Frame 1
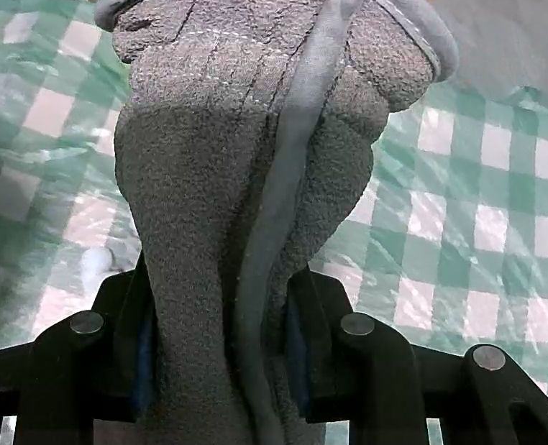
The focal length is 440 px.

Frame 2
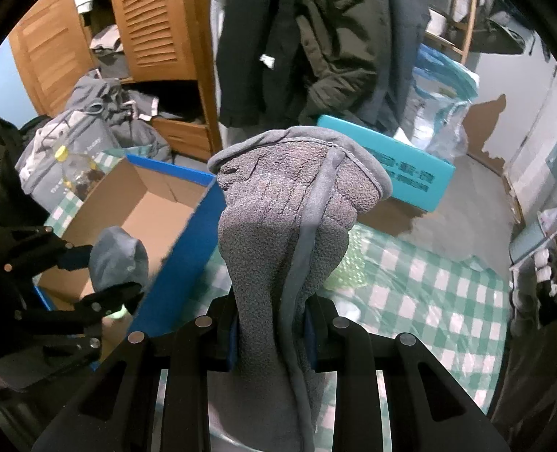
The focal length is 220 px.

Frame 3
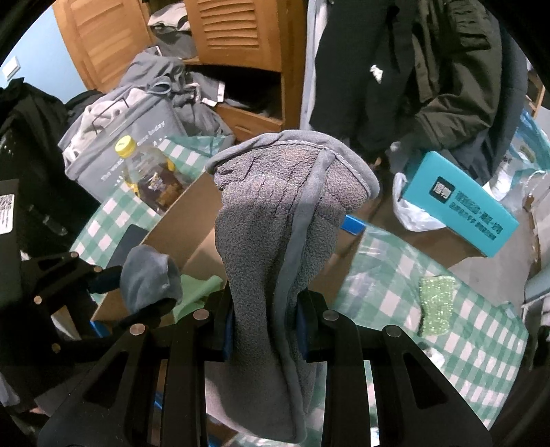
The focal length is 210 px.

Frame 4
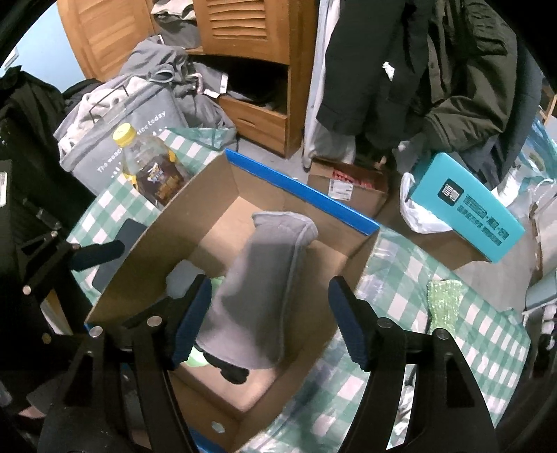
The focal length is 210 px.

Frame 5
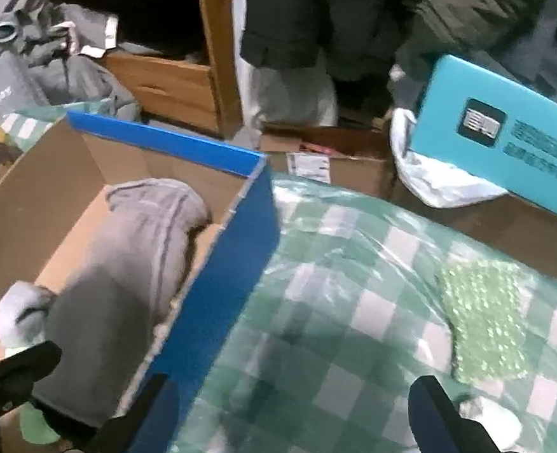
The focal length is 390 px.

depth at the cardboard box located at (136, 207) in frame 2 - 40.6 cm
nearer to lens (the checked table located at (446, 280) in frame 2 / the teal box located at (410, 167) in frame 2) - the checked table
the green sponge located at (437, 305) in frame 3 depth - 24.5 cm
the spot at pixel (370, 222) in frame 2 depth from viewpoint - 62.8 cm
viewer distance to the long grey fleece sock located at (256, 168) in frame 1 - 9.4 cm
